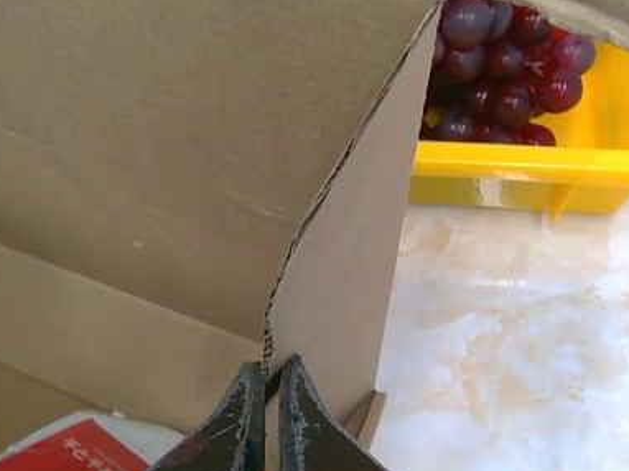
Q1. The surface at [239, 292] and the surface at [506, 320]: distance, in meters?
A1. 0.138 meters

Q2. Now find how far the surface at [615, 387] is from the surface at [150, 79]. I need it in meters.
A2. 0.242 meters

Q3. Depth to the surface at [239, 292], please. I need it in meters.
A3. 0.242 meters

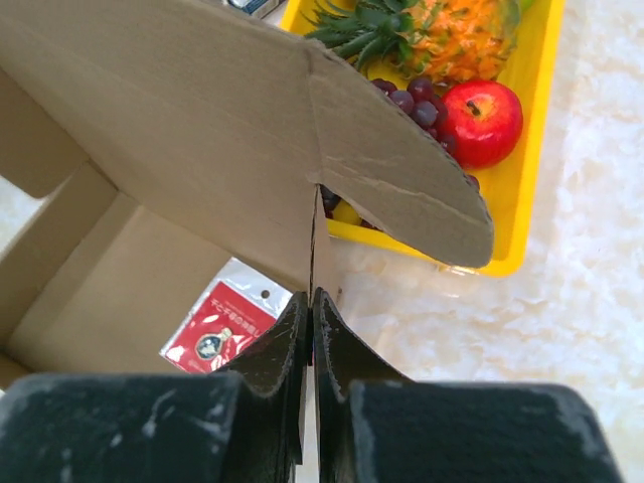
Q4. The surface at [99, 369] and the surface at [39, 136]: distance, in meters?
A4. 0.205 meters

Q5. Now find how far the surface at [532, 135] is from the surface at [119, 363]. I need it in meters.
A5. 0.408 meters

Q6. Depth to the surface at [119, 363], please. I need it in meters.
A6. 0.354 meters

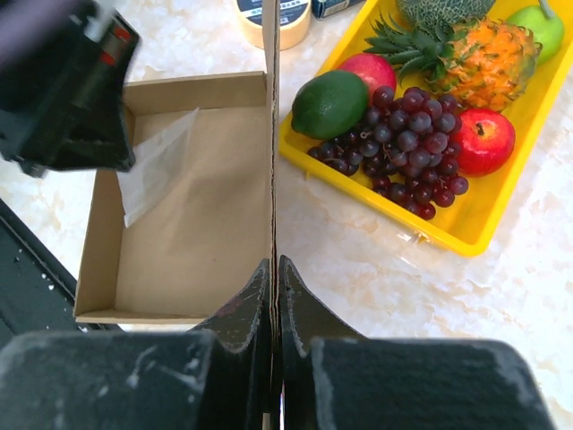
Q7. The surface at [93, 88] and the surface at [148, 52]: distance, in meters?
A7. 0.348 meters

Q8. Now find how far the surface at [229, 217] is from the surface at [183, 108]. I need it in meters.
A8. 0.153 meters

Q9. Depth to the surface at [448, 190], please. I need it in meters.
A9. 0.367 meters

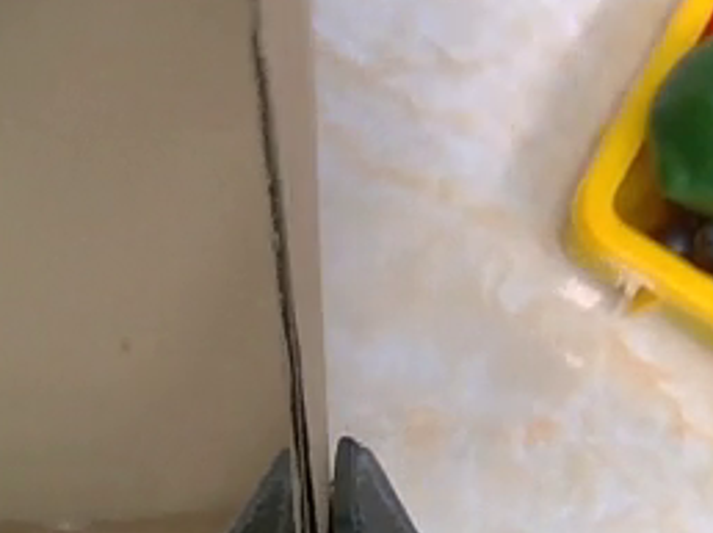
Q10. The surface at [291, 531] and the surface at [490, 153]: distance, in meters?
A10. 0.356 meters

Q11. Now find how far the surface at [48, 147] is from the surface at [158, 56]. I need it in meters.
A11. 0.053 meters

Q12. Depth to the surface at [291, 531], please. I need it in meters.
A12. 0.108 meters

